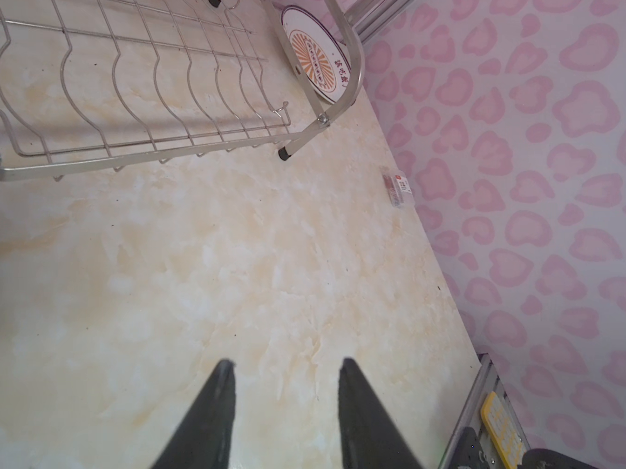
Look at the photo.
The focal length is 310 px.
Query: What's the distance between the gripper's fingertips and the dish rack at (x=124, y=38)?
a) 12 centimeters
b) 34 centimeters
c) 57 centimeters
d) 20 centimeters
Result: b)
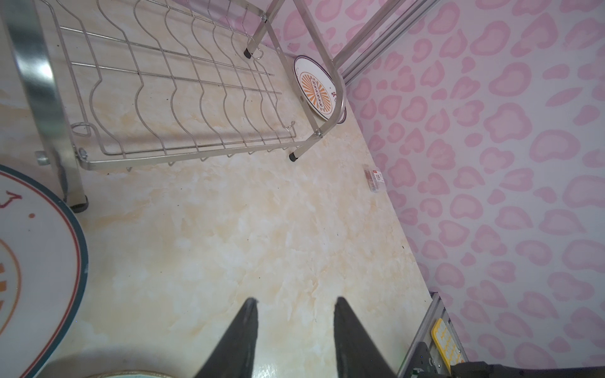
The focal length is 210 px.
Query: What's the distance between the gripper's fingertips and the dish rack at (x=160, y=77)?
a) 34 centimeters
b) 69 centimeters
c) 16 centimeters
Result: a)
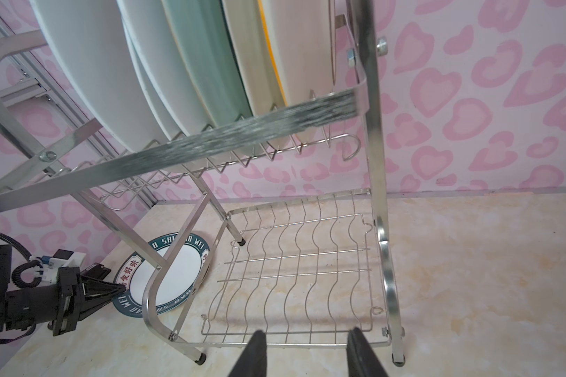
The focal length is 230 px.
Query: What's the distance between the gripper's fingertips and the dish rack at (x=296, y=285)?
a) 75 centimeters
b) 164 centimeters
c) 34 centimeters
Result: c)
